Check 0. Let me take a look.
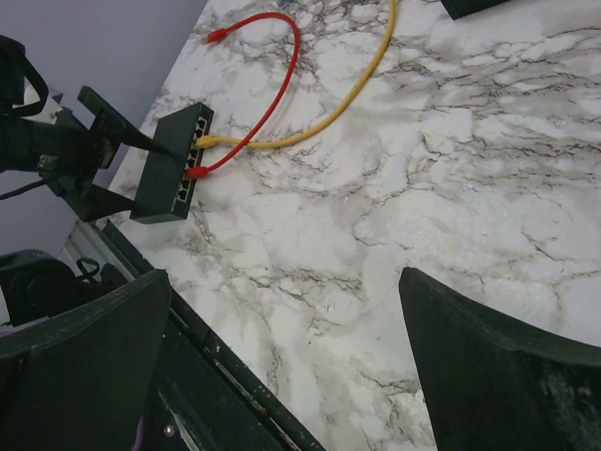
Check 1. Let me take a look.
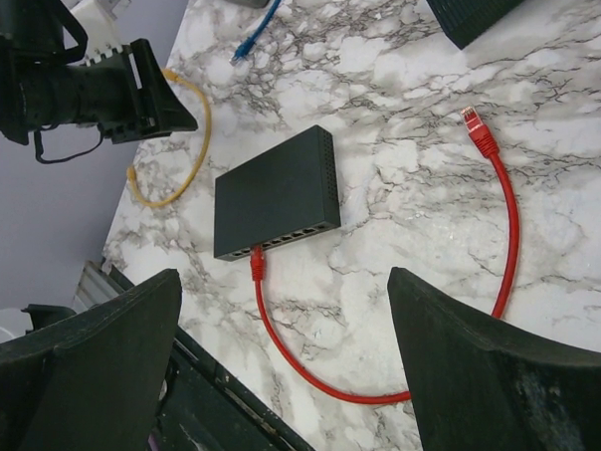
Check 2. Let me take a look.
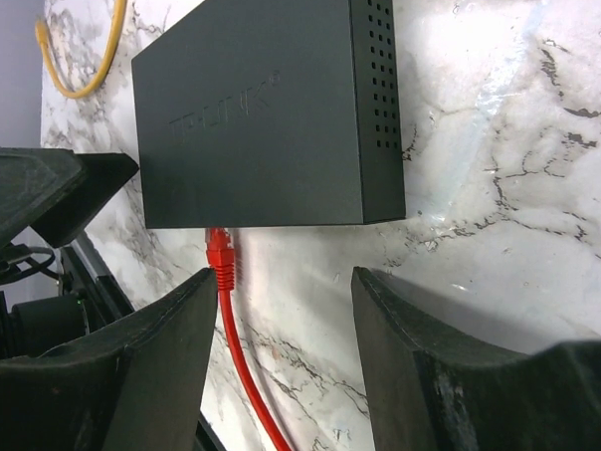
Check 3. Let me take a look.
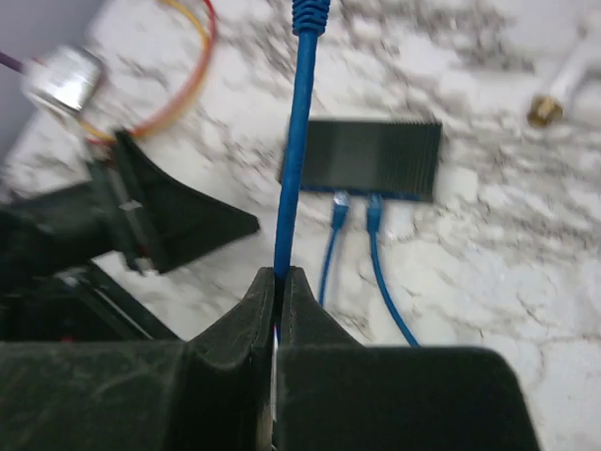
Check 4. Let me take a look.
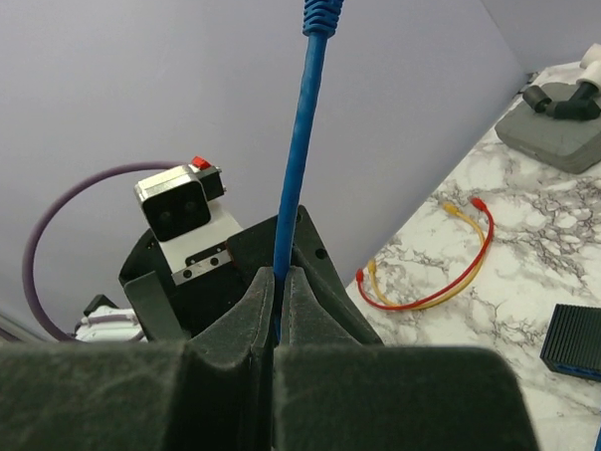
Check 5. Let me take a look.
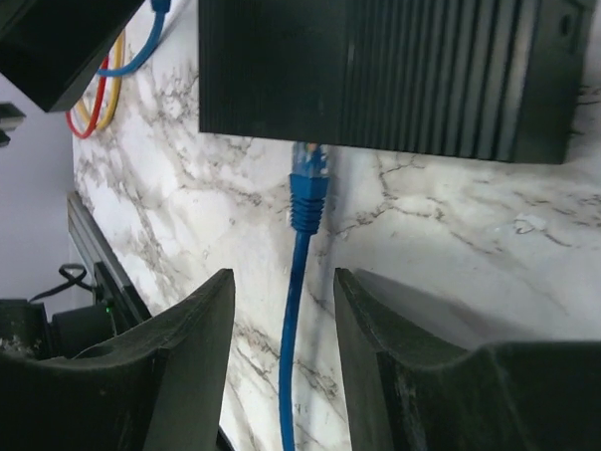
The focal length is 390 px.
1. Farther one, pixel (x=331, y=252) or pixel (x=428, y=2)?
Between pixel (x=331, y=252) and pixel (x=428, y=2), the more distant from the lens is pixel (x=331, y=252).
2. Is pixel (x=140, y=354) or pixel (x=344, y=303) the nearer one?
Depth-wise, of pixel (x=140, y=354) and pixel (x=344, y=303), the nearer is pixel (x=140, y=354).
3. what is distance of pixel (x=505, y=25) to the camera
The distance from the camera to pixel (x=505, y=25) comes out to 0.074 m.
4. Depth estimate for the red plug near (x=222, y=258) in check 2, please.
The estimated depth of the red plug near (x=222, y=258) in check 2 from the camera is 0.196 m.
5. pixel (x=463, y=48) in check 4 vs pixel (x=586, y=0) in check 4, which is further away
Given pixel (x=463, y=48) in check 4 and pixel (x=586, y=0) in check 4, the farther one from the lens is pixel (x=463, y=48) in check 4.
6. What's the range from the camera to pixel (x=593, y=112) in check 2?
The distance from the camera to pixel (x=593, y=112) in check 2 comes out to 0.097 m.
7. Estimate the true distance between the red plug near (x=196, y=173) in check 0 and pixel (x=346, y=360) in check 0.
The distance separating the red plug near (x=196, y=173) in check 0 and pixel (x=346, y=360) in check 0 is roughly 0.297 m.
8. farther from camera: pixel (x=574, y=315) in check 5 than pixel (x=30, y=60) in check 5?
no
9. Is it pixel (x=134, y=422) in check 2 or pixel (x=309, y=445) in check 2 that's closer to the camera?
Comparing how far pixel (x=134, y=422) in check 2 and pixel (x=309, y=445) in check 2 are from the camera, the nearer is pixel (x=134, y=422) in check 2.
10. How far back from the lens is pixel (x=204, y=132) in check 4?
The distance between the lens and pixel (x=204, y=132) in check 4 is 0.681 m.
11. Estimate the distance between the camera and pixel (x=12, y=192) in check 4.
In camera coordinates, pixel (x=12, y=192) in check 4 has a depth of 0.616 m.
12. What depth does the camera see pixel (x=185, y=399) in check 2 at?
Along the camera's viewing axis, pixel (x=185, y=399) in check 2 is 0.106 m out.
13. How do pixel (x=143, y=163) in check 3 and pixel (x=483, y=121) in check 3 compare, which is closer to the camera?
Comparing pixel (x=143, y=163) in check 3 and pixel (x=483, y=121) in check 3, the smaller distance from the camera belongs to pixel (x=143, y=163) in check 3.
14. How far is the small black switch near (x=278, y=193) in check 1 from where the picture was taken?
Measured from the camera, the small black switch near (x=278, y=193) in check 1 is 0.390 m away.
